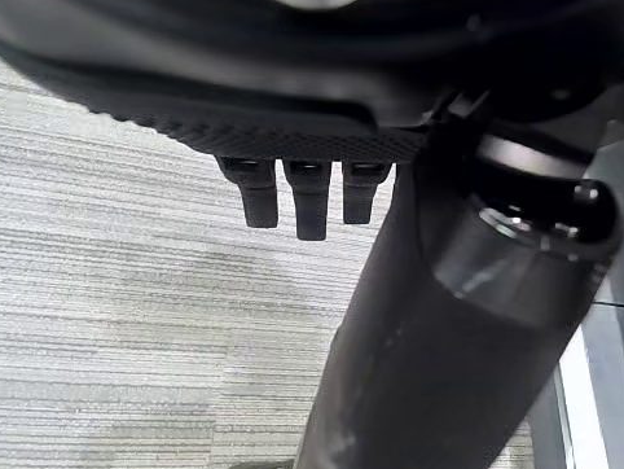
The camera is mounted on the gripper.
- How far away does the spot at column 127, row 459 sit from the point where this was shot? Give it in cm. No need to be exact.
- Maybe 52cm.
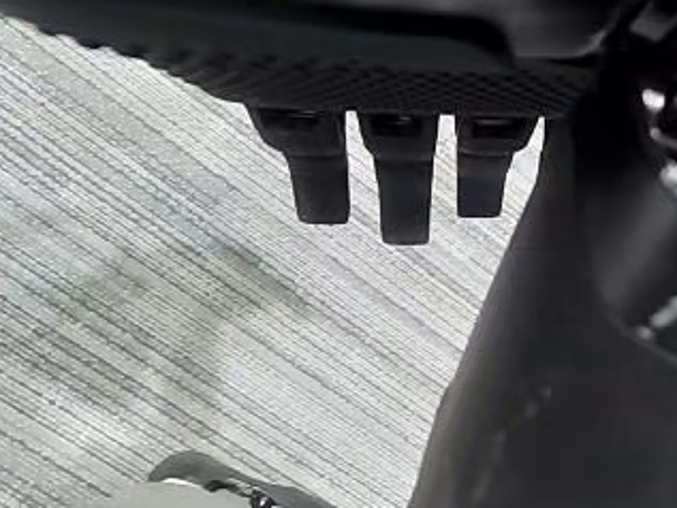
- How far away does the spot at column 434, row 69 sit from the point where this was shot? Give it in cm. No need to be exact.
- Maybe 7cm.
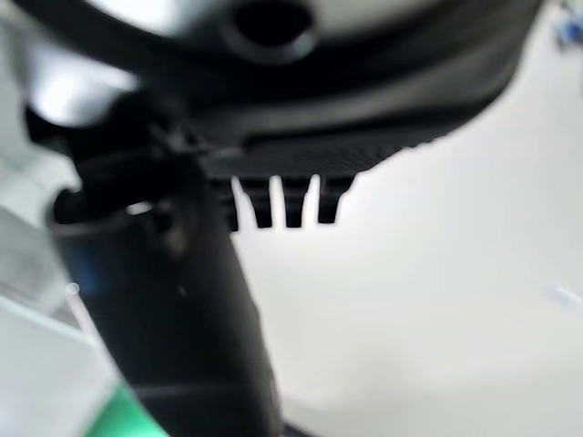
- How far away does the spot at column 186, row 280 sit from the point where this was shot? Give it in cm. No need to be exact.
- Maybe 8cm.
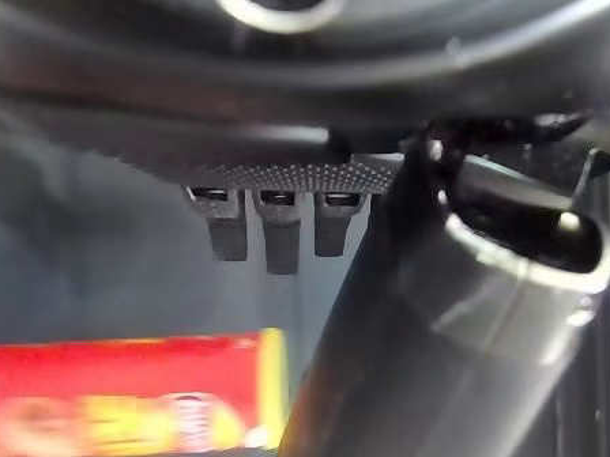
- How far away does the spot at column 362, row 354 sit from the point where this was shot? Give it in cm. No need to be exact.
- Maybe 8cm.
